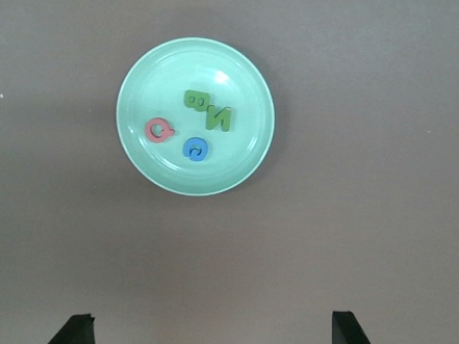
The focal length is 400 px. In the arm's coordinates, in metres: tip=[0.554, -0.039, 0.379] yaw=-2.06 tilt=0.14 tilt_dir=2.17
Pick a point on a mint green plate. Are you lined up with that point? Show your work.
Mint green plate: pixel (194, 88)
Going straight down, the gripper lands at: (247, 150)
Gap right in the image ≈ -0.067 m
Gap up in the image ≈ 0.079 m
Image right, in the arm's axes = (cos(yaw), sin(yaw)) = (cos(-2.06), sin(-2.06)) = (-0.470, -0.883)
Image up, in the arm's axes = (-sin(yaw), cos(yaw)) = (0.883, -0.470)
Move = gap right × image right + gap up × image up = -0.067 × (-0.470, -0.883) + 0.079 × (0.883, -0.470) = (0.101, 0.022) m
New position = tip + move = (0.554, -0.039) + (0.101, 0.022) = (0.655, -0.017) m
Length of the move = √(0.101² + 0.022²) = 0.103 m
Lined up (within 0.02 m)? 0.103 ≥ 0.02, so no
